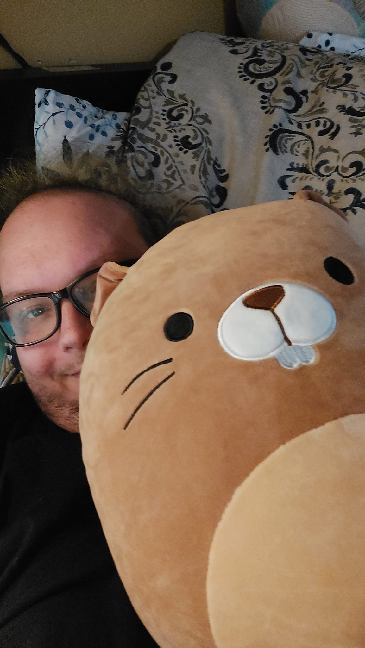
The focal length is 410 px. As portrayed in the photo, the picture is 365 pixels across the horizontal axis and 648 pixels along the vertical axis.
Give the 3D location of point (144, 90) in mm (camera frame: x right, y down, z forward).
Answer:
(-99, -603, 1066)

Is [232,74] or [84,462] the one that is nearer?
[84,462]

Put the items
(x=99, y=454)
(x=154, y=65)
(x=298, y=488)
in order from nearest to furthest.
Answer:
(x=298, y=488) < (x=99, y=454) < (x=154, y=65)

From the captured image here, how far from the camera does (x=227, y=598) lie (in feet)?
0.91

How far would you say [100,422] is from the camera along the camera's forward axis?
0.36 metres

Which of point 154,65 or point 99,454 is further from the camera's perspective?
point 154,65

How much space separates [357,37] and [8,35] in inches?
40.2

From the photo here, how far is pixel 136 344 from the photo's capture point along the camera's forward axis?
1.17 feet

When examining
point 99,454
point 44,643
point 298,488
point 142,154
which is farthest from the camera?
point 142,154

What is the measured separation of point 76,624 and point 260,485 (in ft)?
1.46

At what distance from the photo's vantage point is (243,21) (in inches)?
53.4

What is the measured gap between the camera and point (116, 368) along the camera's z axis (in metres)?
0.36

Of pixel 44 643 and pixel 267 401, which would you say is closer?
pixel 267 401

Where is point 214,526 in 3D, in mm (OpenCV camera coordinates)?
(22, 138, 282)

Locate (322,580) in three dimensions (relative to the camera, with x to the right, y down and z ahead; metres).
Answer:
(0.09, 0.16, 0.26)

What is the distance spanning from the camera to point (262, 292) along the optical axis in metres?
0.34

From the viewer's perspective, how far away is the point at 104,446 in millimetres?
347

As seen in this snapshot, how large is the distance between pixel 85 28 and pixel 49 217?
768 mm

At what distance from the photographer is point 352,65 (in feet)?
3.39

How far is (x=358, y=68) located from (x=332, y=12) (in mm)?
344

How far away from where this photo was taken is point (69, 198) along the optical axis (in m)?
0.89

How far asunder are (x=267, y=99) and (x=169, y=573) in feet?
3.51

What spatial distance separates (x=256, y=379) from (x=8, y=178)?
3.62 feet
